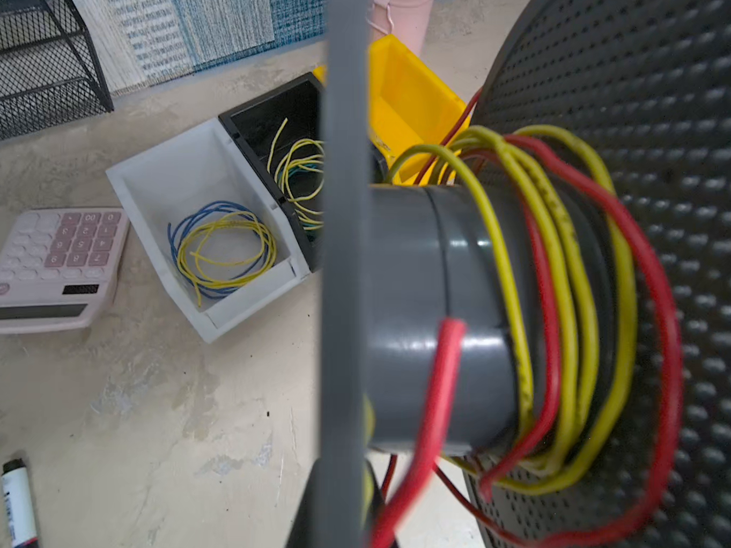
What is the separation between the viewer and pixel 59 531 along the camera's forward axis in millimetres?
294

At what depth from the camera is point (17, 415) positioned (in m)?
0.321

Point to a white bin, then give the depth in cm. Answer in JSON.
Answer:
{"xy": [142, 198], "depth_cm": 36.3}

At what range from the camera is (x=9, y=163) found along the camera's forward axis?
0.419 m

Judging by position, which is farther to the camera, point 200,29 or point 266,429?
point 200,29

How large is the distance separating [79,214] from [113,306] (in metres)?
0.112

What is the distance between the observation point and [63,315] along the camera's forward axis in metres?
0.323

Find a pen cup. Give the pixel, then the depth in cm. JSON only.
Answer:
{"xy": [400, 8], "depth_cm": 44.7}

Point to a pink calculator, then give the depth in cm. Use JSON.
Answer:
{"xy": [46, 265], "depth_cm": 35.4}

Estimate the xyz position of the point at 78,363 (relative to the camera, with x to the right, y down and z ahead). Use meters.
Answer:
(-0.286, 0.083, 0.344)

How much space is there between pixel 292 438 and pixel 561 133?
1.079ft

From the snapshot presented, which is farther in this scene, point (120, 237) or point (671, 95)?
point (120, 237)

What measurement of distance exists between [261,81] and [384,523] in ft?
1.818

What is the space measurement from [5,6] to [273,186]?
0.331 metres

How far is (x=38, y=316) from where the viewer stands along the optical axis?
0.320 metres

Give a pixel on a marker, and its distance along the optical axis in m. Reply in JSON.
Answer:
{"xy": [19, 520], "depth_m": 0.282}

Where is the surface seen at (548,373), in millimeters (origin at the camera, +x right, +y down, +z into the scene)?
(40, 21, 82)

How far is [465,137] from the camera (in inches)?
4.57

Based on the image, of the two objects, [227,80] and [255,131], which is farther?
[227,80]

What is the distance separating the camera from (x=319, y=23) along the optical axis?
0.573 meters

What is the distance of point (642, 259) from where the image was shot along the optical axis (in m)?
0.072
